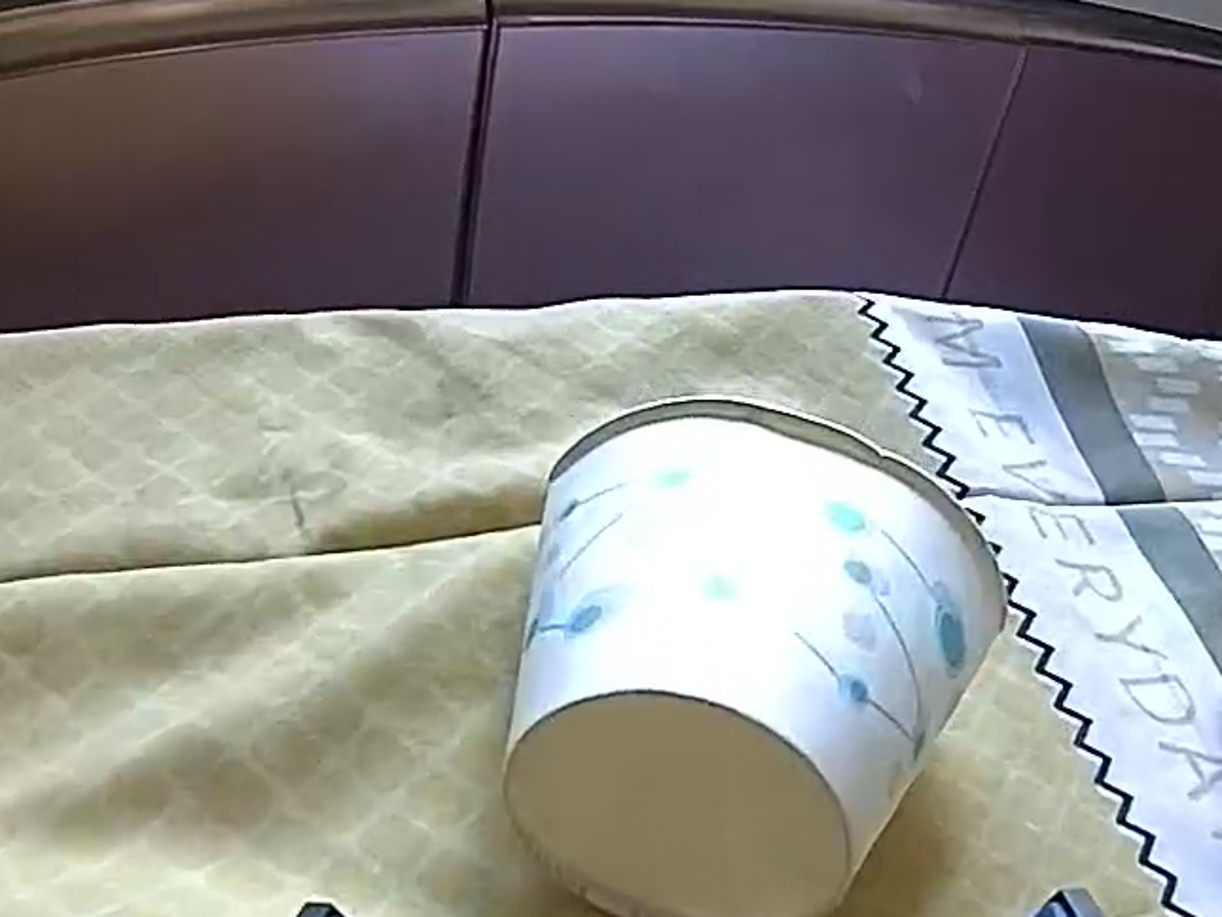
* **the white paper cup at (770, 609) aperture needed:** 6.8 centimetres
